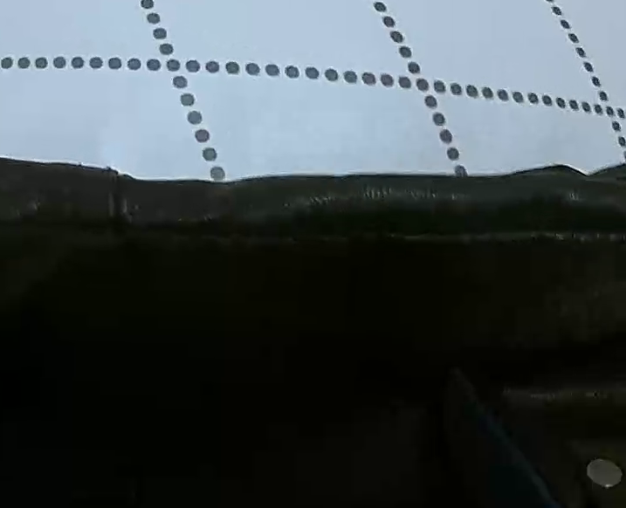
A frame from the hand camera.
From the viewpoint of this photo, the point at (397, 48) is 0.16 m away.
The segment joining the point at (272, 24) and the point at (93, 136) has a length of 0.06 m.
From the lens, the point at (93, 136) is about 0.14 m away.
